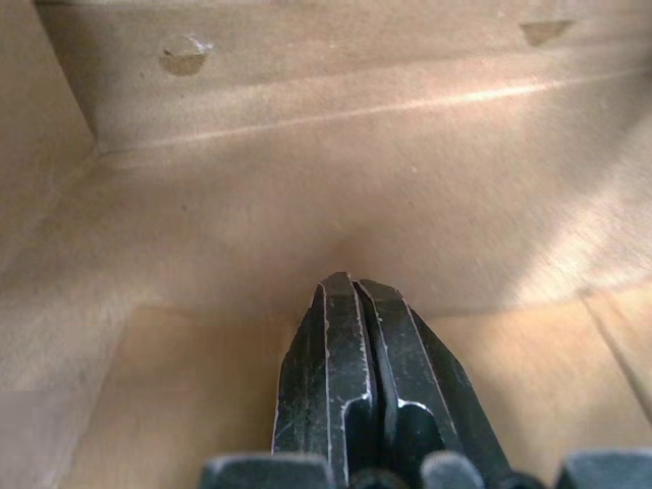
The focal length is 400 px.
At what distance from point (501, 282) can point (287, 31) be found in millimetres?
98

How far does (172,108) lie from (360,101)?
62mm

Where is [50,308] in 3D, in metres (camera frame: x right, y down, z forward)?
(-0.065, 0.015, 0.095)

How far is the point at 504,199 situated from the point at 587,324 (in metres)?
0.04

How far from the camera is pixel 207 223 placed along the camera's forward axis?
11.6 centimetres

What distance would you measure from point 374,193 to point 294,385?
0.07 metres

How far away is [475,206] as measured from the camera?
0.390 feet

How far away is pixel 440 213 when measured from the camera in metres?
0.12

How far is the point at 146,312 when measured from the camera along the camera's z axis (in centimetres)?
9.8

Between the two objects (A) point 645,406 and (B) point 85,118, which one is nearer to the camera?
(A) point 645,406

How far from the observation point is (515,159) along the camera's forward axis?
130mm

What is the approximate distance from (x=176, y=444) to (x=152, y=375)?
0.02 m

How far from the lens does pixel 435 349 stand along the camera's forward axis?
6.8 centimetres

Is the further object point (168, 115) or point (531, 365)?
point (168, 115)

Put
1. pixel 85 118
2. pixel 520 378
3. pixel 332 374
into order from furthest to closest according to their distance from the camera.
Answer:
pixel 85 118
pixel 520 378
pixel 332 374

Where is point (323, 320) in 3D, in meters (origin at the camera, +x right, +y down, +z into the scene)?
(0.001, 0.013, 0.070)

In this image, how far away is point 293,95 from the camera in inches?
5.20

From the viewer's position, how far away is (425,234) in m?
0.11

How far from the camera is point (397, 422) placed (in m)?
0.06

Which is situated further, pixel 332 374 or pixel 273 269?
pixel 273 269

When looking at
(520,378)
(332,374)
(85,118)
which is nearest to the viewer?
(332,374)

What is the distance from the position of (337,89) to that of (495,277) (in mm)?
78

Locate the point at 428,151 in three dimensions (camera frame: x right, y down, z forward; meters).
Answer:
(0.036, -0.031, 0.131)
